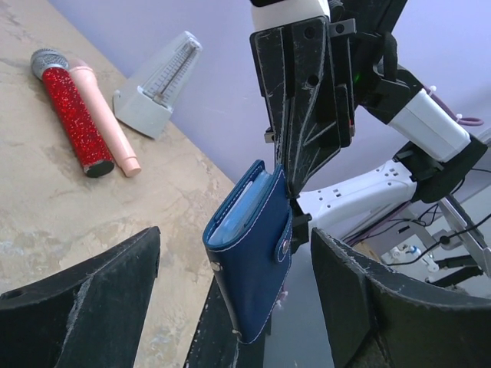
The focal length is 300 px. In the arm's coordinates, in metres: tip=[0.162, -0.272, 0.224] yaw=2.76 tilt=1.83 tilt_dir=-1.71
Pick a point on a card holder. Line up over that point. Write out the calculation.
Card holder: at (248, 234)
Spot straight below the gripper: (233, 235)
Offset right in the image ≈ 0.006 m
Offset up in the image ≈ 0.003 m
Image right, in the arm's axes = (cos(yaw), sin(yaw)) = (cos(2.76), sin(2.76)) = (-0.928, 0.372)
Image up, in the arm's axes = (-sin(yaw), cos(yaw)) = (-0.372, -0.928)
Move = offset right × image right + offset up × image up = 0.006 × (-0.928, 0.372) + 0.003 × (-0.372, -0.928) = (-0.007, -0.001) m
Goal = tip + move = (0.162, -0.272) + (-0.007, -0.001) = (0.155, -0.273) m
Distance to move = √((-0.007)² + (-0.001)²) = 0.007 m
Already lined up (within 0.02 m)? 0.007 < 0.02, so yes
